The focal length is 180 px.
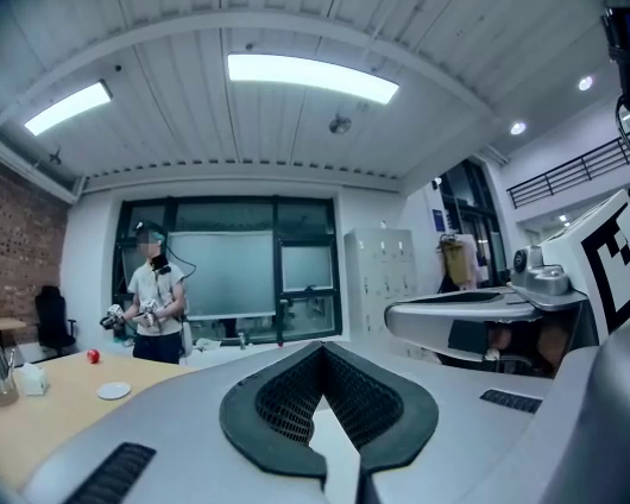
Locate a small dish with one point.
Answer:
(113, 390)

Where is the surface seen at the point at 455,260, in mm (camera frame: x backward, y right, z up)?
(-2471, 2285, -144)

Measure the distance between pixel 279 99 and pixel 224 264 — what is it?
2.163 m

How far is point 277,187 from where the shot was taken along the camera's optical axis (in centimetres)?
252.1

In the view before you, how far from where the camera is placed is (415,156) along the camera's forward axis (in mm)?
2260

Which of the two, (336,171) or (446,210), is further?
(446,210)

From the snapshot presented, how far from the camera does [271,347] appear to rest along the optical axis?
2.202m

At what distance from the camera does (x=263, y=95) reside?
1.340 m

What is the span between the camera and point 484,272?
2.465 metres

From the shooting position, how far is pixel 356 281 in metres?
2.153

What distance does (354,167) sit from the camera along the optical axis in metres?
2.585

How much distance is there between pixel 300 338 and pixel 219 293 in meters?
1.324

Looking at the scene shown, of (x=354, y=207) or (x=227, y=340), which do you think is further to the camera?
(x=354, y=207)

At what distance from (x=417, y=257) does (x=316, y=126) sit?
2536 mm

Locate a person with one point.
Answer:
(161, 309)

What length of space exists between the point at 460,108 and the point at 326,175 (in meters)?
1.959

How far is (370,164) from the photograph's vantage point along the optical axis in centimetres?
252.1

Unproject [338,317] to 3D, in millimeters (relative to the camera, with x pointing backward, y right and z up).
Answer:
(-2650, 353, -1015)

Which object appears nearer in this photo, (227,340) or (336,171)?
(227,340)
